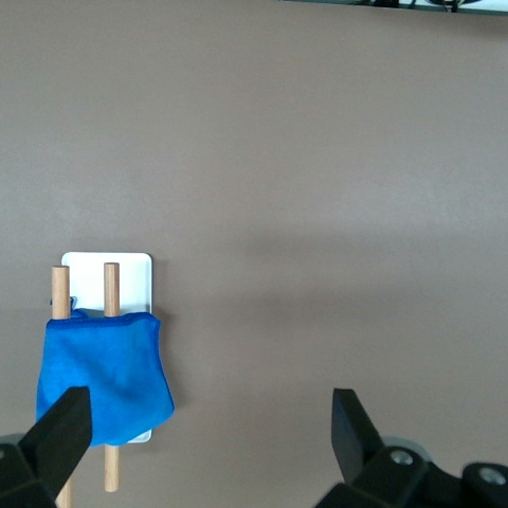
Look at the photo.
- TCP approach offset of the towel near (102, 370): 0.232 m.
- claw tip to the rods near (112, 279) distance: 0.279 m.
- left/right shift for the towel near (102, 370): Left by 0.123 m.
